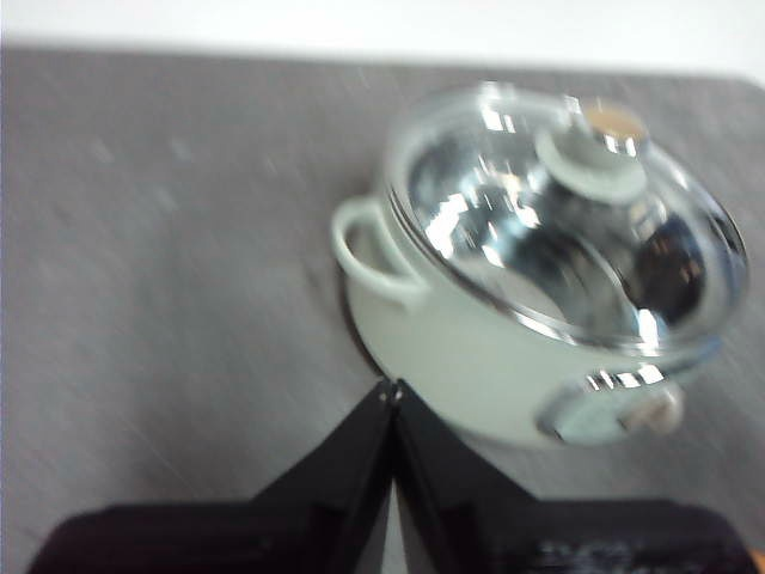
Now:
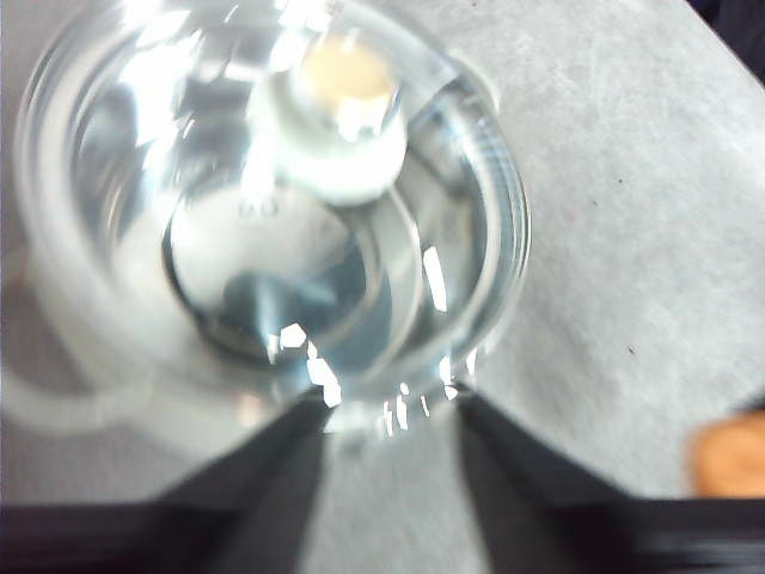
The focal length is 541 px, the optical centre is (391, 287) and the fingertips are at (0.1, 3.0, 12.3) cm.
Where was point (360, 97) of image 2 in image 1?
[619, 132]
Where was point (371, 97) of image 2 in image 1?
[628, 132]
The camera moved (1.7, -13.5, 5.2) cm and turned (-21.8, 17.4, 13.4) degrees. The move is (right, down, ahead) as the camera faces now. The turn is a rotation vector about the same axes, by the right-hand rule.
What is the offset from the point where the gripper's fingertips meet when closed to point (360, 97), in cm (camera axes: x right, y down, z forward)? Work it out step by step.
Match in image 1: (619, 132)
Lens distortion: small
Without the rotation = (619, 132) rotated by (21.8, -17.4, -13.4) degrees = (398, -149)
Parallax in y = -149 − 97 = -246 px
Pixels from centre = -149 − 287 = -436 px
Depth = (focal length × move down − pixels from centre × move ahead) ÷ parallax = (541 × (-13.5) − (-436) × 5.2) ÷ (-246) = (-7303.5 − (-2267.2)) ÷ (-246) = -5036.3 ÷ (-246) = 20.5 cm
Right of the camera = (x − centre x) × depth ÷ focal length = (360 − 391) × 20.5 ÷ 541 = -1.2 cm
Down from the camera = (y − centre y) × depth ÷ focal length = (97 − 287) × 20.5 ÷ 541 = -7.2 cm
Offset = (right, down, depth) − fingertips = (-1.2, -7.2, 20.5) − (0.1, 3.0, 12.3) = (-1.3, -10.2, 8.2) cm
Between the fingers? no
